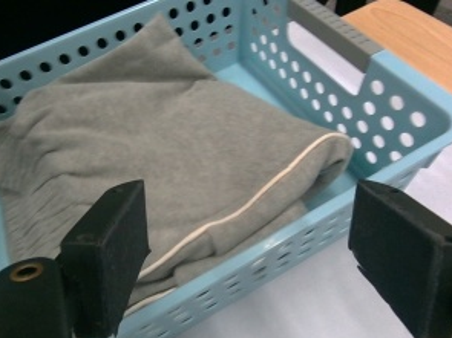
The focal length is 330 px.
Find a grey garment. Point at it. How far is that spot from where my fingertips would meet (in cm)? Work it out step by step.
Where the fingertips would meet: at (244, 202), depth ≈ 11.2 cm
Grey garment: at (137, 118), depth ≈ 24.1 cm
Ahead = object depth - fingertip depth = 24.1 - 11.2 = 12.9 cm
Right of the fingertips ≈ -6.8 cm
Down from the fingertips ≈ -5.3 cm
Total distance = sqrt(ahead^2 + right^2 + down^2) = sqrt(12.9^2 + (-6.8)^2 + (-5.3)^2) = 15.5 cm
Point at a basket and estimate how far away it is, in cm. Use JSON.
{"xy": [400, 118], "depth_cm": 18.0}
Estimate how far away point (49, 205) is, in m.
0.20
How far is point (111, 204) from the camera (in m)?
0.09
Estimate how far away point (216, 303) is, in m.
0.18
